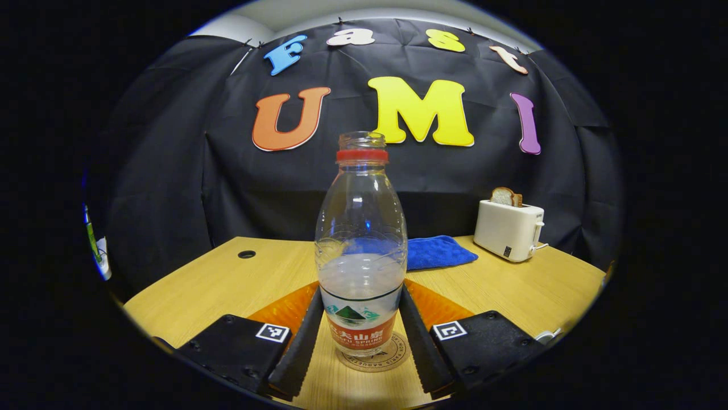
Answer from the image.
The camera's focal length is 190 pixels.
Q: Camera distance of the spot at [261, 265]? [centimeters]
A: About 35.5 centimeters.
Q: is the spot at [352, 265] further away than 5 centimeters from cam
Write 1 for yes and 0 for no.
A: 1
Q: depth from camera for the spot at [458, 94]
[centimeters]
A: Somewhere near 43.0 centimeters.
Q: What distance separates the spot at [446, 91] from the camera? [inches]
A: Looks like 16.9 inches.
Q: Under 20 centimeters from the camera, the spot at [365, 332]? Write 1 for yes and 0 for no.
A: 1
